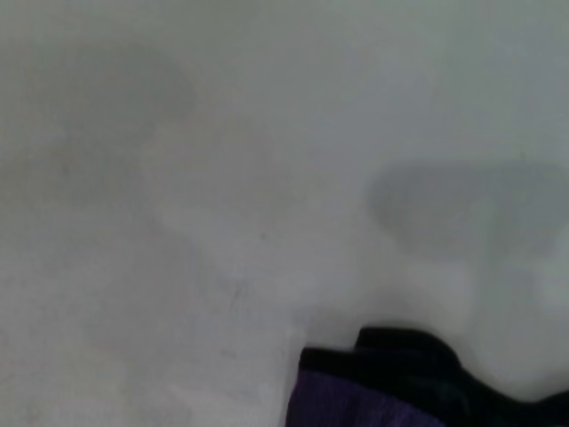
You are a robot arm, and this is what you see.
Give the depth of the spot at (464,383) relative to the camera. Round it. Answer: 10in
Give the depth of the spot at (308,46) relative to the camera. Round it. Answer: 12in
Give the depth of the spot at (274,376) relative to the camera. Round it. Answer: 10in
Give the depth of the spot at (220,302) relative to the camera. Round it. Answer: 10in
